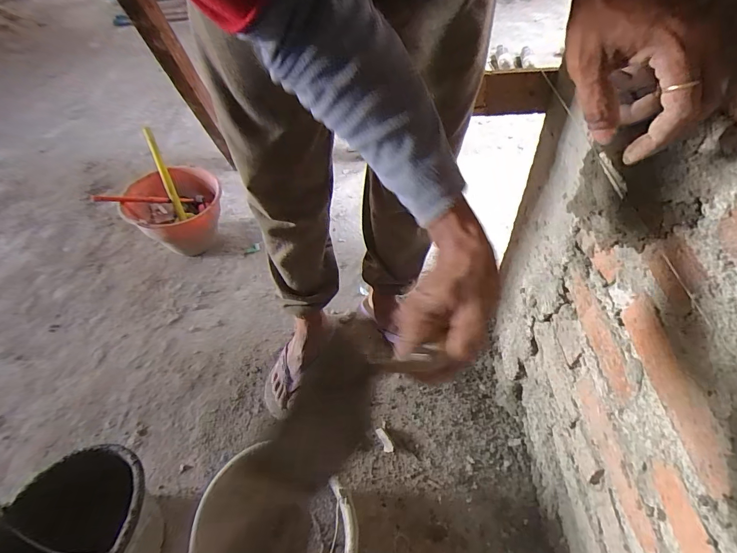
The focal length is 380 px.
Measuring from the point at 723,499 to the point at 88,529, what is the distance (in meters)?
0.919

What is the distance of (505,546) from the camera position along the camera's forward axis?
0.643 meters

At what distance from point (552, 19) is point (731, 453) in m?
2.412

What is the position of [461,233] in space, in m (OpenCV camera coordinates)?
(0.077, -0.036, 0.320)

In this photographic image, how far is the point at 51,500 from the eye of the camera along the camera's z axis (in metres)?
0.621

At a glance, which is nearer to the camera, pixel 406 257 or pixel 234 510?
pixel 234 510

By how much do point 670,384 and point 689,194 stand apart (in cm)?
18.0

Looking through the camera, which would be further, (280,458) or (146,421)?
(146,421)

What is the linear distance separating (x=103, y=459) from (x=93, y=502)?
2.84 inches

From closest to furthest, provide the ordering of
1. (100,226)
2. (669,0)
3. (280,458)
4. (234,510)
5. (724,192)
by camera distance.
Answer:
(669,0), (724,192), (234,510), (280,458), (100,226)

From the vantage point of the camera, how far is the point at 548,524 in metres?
0.638

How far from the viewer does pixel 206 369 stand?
35.17 inches

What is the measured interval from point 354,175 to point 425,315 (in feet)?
3.480

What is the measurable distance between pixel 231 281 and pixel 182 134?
1006 mm

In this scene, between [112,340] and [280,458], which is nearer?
[280,458]

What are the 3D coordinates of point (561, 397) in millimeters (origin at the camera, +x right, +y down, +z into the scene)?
(303, 190, 603)

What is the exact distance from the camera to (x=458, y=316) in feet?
1.002

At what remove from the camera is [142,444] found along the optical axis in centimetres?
79.3

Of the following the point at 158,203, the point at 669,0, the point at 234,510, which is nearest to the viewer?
the point at 669,0

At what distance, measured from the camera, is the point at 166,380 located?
0.890m

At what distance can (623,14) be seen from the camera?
256mm

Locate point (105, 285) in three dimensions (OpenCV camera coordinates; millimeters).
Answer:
(-760, 26, 1109)

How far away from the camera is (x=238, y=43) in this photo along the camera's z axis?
475mm
